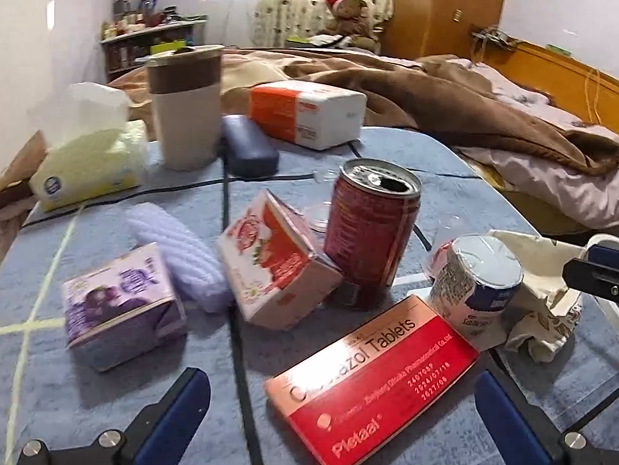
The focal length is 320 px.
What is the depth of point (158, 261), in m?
0.167
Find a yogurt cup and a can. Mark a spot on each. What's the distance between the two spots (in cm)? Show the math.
Yogurt cup: at (479, 284), depth ≈ 16.0 cm
Can: at (372, 231), depth ≈ 17.2 cm
Difference in the image plane ≈ 6.3 cm
Depth difference = 17.2 − 16.0 = 1.2 cm
Distance = √(difference in the image plane² + depth difference²) = √(6.3² + 1.2²) = 6.4 cm
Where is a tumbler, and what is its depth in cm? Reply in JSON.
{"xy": [185, 105], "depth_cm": 26.5}
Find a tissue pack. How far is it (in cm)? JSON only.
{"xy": [89, 163], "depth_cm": 24.0}
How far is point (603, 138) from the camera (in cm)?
70.4
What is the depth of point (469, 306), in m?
0.172
